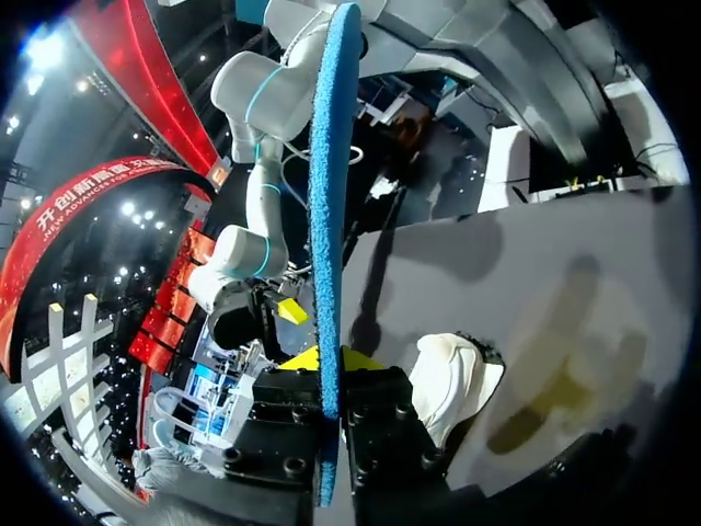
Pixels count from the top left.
What distance is there between the spot at [331, 386] and the spot at [436, 127]? Answer in mm. Roughly is fine. Leave out the unit. 3752
Please compute the straight-line distance between the spot at [517, 328] and the spot at [228, 425]. Answer in mm. Roughly is fine. Leave out the unit. 5700
Compare the spot at [331, 386] with the spot at [491, 355]: which one is closer to the camera? spot at [331, 386]
Measure the straight-line distance from the spot at [461, 273] to the spot at [491, 355]. Answer in mm. Roughly is fine. Leave out the unit. 182
Can you tell me which is farther away, the spot at [448, 153] or the spot at [461, 273]? spot at [448, 153]
Answer this for the image: the spot at [436, 127] closer to the camera than the spot at [228, 425]? yep
How far does the camera sit from the spot at [517, 328]? Answer in mm. Roughly is fine. Leave out the unit. 234
